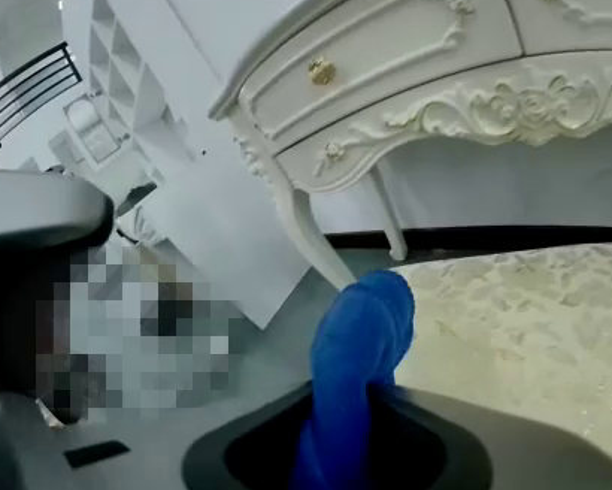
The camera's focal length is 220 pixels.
Distance (the cloth near (358, 345), the spot at pixel (399, 172)):
77 cm
measured depth of the spot at pixel (282, 166):
43 cm
far object the spot at pixel (412, 227) vs the spot at pixel (330, 81):
The spot at pixel (412, 227)
the spot at pixel (167, 117) vs the cloth near (358, 345) nearer camera:
The cloth near (358, 345)
foreground pick, the spot at pixel (461, 287) vs the spot at pixel (361, 254):
The spot at pixel (461, 287)
camera-to-spot at pixel (399, 172) distance:
73 cm
